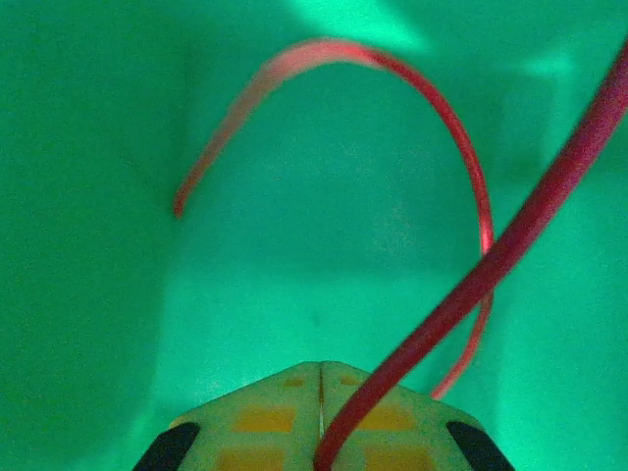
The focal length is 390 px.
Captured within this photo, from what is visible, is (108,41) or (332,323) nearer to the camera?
(108,41)

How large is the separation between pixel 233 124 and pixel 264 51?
23mm

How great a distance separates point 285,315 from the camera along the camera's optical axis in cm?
12.4

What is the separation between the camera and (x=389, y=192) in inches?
4.75

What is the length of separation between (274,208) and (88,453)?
8.2 centimetres

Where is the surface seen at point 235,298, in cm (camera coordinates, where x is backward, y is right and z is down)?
(-12.4, -2.6, 1.9)

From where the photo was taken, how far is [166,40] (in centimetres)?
9.6

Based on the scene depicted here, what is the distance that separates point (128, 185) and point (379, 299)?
0.260 feet

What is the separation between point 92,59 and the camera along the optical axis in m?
0.073

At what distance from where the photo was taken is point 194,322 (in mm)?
124

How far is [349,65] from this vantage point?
0.386 feet

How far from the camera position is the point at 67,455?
8.7 centimetres

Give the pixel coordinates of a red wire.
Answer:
(491, 266)

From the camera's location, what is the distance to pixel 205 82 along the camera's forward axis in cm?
11.8

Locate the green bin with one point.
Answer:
(89,294)

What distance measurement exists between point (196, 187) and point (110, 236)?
37 mm

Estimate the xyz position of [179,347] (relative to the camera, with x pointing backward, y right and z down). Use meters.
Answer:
(-0.125, -0.045, 0.035)

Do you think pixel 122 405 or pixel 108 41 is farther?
pixel 122 405

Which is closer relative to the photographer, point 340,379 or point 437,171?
point 340,379
